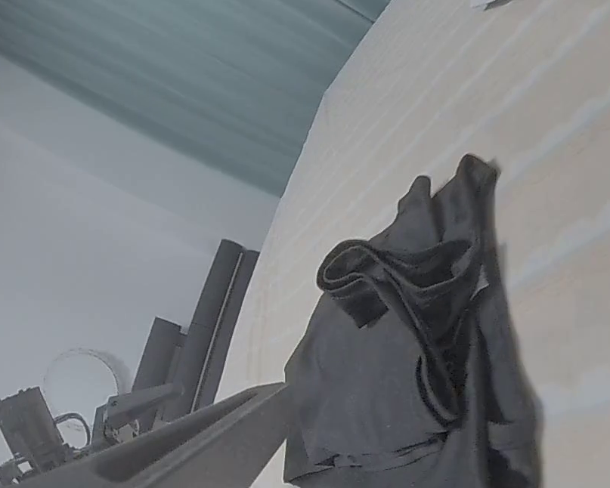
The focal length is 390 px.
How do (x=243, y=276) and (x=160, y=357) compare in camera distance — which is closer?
(x=160, y=357)

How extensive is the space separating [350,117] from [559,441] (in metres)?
0.815

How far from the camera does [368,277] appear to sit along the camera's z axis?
240 millimetres

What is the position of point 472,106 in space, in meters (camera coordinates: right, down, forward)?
(0.145, -0.125, 0.317)

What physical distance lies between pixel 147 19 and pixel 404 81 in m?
1.962

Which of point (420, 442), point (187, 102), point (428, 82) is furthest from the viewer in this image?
point (187, 102)

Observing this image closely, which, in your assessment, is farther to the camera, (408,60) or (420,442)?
(408,60)

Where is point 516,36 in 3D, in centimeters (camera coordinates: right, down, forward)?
(17.7, -18.6, 28.1)

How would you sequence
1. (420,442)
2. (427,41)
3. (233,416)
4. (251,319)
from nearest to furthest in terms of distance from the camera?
(233,416) < (420,442) < (427,41) < (251,319)

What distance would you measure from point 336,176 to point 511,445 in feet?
2.028

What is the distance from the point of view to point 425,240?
10.95 inches

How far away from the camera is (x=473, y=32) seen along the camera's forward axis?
1.244 ft

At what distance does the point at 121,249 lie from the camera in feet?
8.710

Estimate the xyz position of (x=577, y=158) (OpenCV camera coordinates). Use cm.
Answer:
(14.4, -4.5, 17.3)

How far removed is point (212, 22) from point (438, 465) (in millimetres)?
2150

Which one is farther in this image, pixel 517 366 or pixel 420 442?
pixel 420 442

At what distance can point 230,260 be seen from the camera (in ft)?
9.042

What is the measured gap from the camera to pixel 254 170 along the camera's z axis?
282.1 cm

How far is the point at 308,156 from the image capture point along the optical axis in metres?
1.233

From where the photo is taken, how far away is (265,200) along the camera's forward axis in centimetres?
297.3

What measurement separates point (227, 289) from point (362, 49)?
71.63 inches

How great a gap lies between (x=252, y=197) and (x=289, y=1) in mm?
1522

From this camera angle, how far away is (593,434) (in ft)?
0.385
